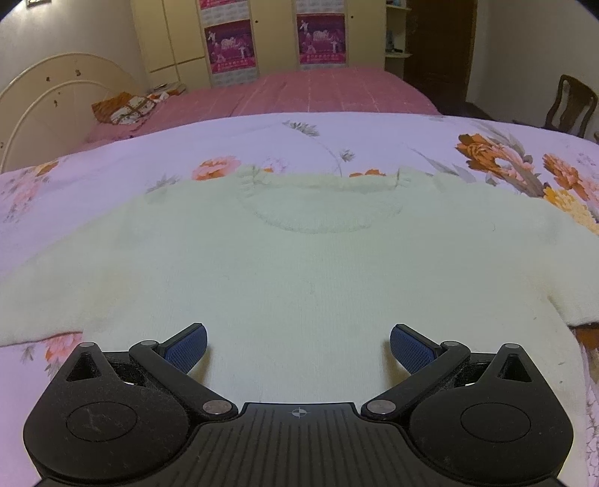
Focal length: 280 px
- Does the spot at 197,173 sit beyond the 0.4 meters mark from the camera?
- No
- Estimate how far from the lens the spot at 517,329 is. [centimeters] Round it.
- Approx. 14 centimeters
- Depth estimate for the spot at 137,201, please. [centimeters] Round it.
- Approx. 27 centimeters
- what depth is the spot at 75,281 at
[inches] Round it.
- Approx. 8 inches
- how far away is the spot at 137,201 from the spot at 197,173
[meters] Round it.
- Approx. 0.08 meters
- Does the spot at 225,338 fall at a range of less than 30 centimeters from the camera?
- Yes
